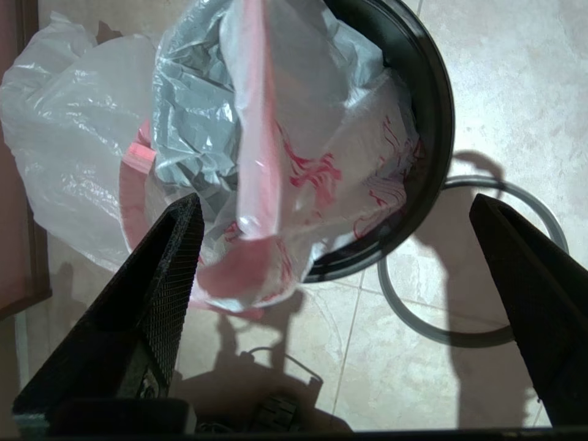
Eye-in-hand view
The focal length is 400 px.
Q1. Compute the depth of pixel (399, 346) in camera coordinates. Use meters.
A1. 0.622 meters, roughly.

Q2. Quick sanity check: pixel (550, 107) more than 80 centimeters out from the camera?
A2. no

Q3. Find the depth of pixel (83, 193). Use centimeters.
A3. Close to 55.1 centimeters.

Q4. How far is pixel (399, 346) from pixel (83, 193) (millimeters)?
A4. About 519 millimeters, straight-line.

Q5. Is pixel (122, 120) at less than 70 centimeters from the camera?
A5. yes

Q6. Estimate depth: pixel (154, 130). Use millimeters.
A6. About 350 millimeters from the camera.

